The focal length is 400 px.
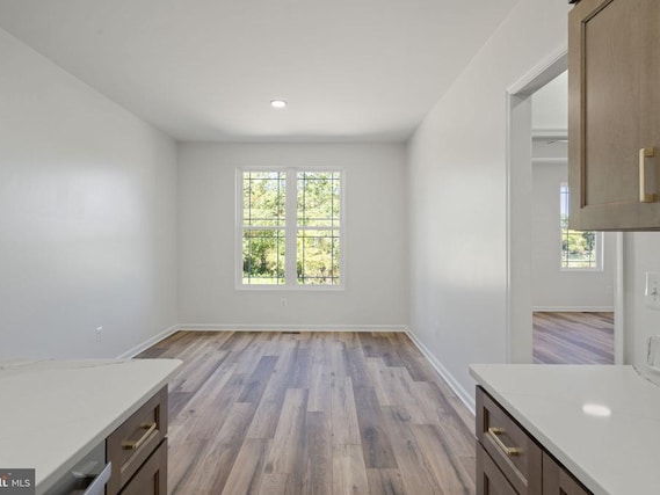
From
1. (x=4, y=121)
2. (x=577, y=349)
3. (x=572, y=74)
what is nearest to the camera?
(x=572, y=74)

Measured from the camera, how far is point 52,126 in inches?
120

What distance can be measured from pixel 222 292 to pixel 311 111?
2.83 metres

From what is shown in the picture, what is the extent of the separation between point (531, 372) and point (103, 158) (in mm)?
3962

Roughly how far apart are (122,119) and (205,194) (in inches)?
64.6

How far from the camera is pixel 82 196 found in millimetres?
3454

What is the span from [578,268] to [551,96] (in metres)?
4.14

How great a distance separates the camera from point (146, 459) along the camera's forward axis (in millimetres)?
1112

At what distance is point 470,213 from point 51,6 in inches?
119

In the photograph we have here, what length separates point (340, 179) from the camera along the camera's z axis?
572 cm

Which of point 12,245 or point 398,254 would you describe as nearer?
point 12,245

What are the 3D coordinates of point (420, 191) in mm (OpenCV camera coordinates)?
(1066, -657, 4699)

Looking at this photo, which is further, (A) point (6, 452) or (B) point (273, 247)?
(B) point (273, 247)

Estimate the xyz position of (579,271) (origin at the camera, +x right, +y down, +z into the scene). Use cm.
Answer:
(435, 43, 698)

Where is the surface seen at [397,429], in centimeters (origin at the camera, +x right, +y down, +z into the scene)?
(45, 122, 267)

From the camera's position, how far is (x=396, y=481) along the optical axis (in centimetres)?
210

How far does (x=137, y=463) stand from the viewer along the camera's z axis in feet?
3.45

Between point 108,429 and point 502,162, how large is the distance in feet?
8.01

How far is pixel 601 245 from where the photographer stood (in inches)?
276

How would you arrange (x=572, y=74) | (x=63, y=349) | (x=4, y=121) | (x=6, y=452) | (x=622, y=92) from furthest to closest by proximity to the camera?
(x=63, y=349)
(x=4, y=121)
(x=572, y=74)
(x=622, y=92)
(x=6, y=452)

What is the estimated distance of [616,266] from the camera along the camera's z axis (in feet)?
4.92

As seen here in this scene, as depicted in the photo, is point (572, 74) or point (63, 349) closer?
point (572, 74)

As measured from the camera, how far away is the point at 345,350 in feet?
15.1
